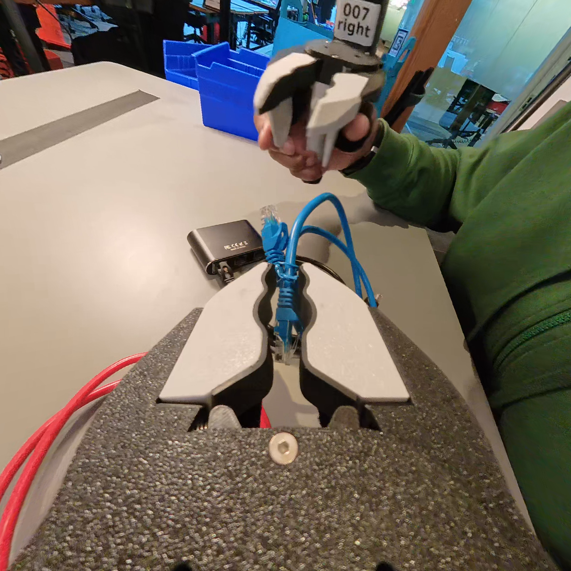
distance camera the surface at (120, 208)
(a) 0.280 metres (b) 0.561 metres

(a) 0.280 metres

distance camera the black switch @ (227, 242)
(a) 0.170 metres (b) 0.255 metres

(b) 0.255 metres

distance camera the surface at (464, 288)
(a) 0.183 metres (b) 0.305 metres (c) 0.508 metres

(b) 0.305 metres

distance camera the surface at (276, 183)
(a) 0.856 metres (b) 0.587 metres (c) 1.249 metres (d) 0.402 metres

(d) 0.402 metres

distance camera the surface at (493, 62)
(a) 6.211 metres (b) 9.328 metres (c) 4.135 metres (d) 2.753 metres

(d) 2.753 metres

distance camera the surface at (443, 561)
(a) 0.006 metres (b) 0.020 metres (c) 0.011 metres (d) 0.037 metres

(d) 0.037 metres

